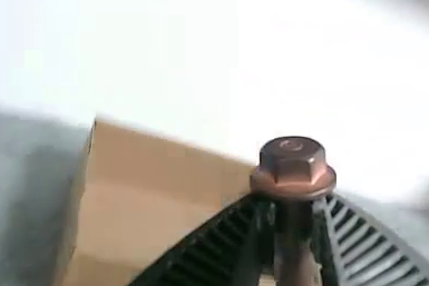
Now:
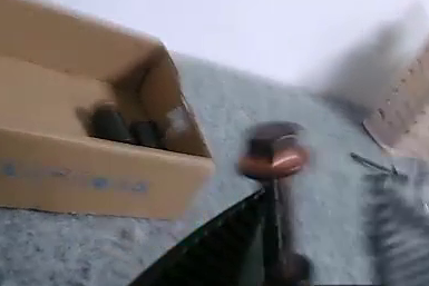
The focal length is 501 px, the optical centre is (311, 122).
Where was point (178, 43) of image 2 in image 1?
hidden
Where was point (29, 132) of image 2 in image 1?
hidden
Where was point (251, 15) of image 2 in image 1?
[347, 138]
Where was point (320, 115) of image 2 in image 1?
[421, 234]
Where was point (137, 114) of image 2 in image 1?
hidden
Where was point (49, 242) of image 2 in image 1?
out of view
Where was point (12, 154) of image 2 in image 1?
out of view
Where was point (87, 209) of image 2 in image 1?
out of view
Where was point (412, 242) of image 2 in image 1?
on the gripper
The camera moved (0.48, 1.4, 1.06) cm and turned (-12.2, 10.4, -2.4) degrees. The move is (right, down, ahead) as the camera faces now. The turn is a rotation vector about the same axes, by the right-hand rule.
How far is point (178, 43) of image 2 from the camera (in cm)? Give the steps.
Same point in image 1: hidden, so can't triangulate
Depth ≈ 51.8 cm
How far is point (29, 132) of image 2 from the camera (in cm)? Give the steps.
Same point in image 1: hidden, so can't triangulate
Depth ≈ 23.6 cm
